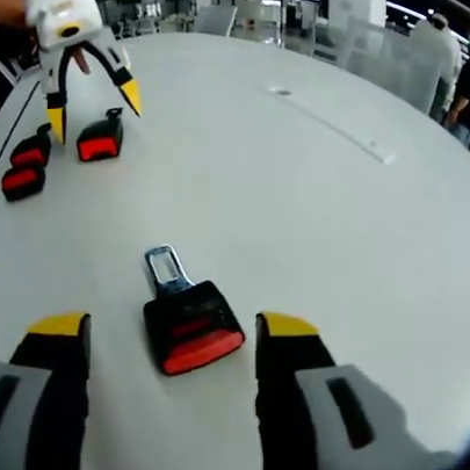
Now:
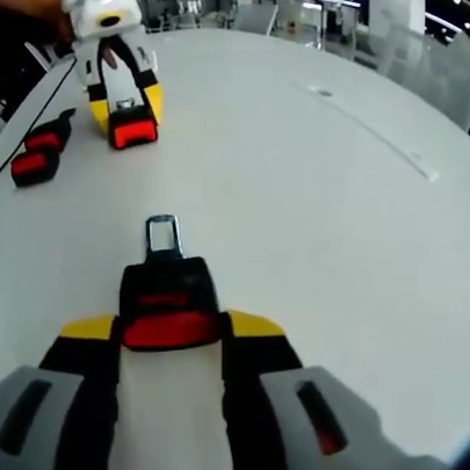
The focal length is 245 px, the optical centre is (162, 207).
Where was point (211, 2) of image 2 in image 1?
[170, 5]
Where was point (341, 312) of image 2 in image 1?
[312, 280]
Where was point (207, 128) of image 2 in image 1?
[177, 134]
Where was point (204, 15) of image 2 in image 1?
[164, 18]
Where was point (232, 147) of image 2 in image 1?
[202, 151]
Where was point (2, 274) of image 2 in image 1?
[8, 283]
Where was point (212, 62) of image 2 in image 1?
[176, 68]
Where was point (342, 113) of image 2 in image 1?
[302, 110]
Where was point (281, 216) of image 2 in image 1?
[251, 207]
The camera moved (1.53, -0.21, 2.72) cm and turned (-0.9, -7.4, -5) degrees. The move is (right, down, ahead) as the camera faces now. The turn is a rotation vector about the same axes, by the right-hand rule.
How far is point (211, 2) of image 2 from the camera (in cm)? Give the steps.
Match in image 1: (170, 5)
Lens distortion: too large to triangulate
Depth ≈ 427.6 cm
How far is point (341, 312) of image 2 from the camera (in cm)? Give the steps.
Match in image 1: (312, 280)
Lens distortion: too large to triangulate
Depth ≈ 11.1 cm
